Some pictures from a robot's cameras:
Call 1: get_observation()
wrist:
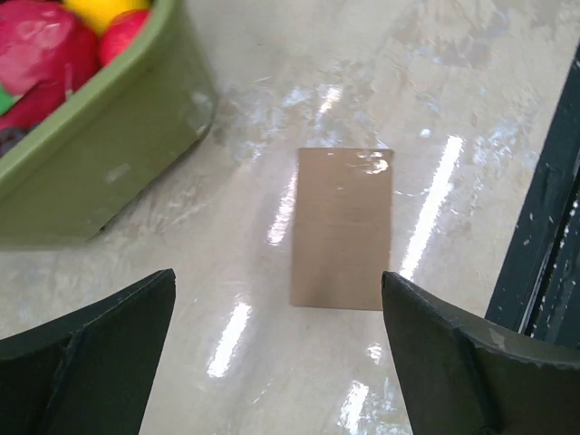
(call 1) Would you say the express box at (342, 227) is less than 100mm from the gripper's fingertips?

yes

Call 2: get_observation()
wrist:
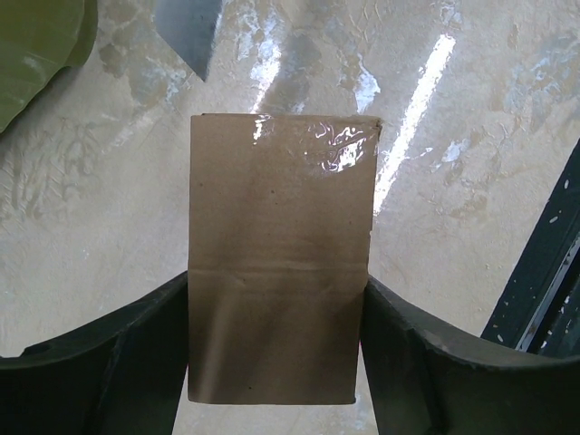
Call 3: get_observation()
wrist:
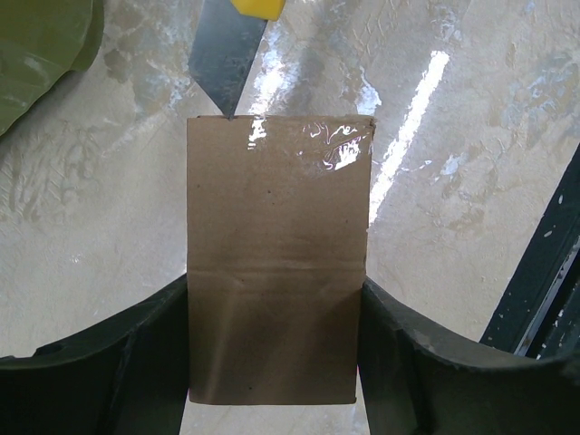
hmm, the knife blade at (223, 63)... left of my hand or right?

left

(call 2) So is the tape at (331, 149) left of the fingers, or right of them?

right

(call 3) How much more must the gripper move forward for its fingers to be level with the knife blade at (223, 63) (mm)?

22mm

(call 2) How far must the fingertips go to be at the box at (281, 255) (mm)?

32mm

